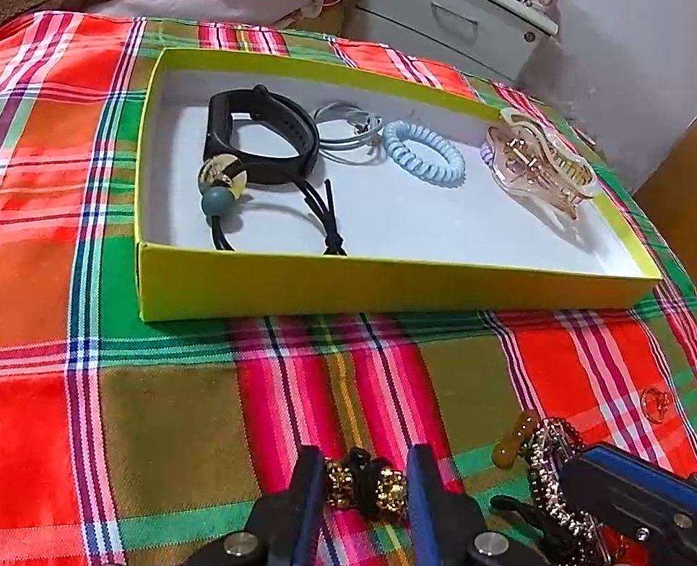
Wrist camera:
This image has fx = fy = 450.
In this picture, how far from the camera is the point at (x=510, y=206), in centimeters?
Approximately 25.8 cm.

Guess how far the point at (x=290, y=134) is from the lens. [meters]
About 0.214 m.

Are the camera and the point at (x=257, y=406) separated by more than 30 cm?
No.

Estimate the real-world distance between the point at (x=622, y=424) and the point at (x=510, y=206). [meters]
About 0.143 m, straight-line.

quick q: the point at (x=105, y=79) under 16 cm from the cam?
No.

